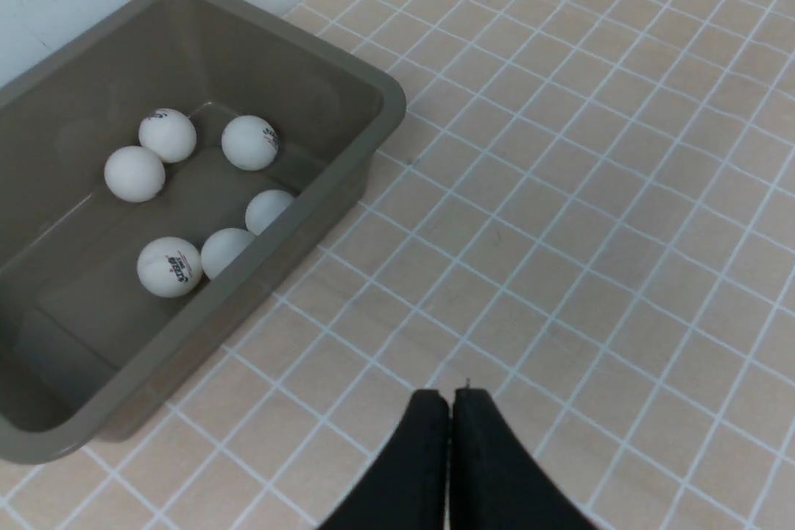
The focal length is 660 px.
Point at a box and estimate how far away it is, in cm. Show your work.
Position in the image: (397, 110)
Endpoints: (7, 84), (245, 319)
Span in pixels = sqrt((245 - 7)^2 + (319 - 84)^2) = 334 px
Actual span: about 21.8 cm
Distance = focal length * actual span / span in pixels = 660 * 21.8 / 334 = 43.1 cm
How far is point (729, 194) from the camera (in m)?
0.52
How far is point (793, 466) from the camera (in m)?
0.40
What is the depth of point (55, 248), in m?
0.48
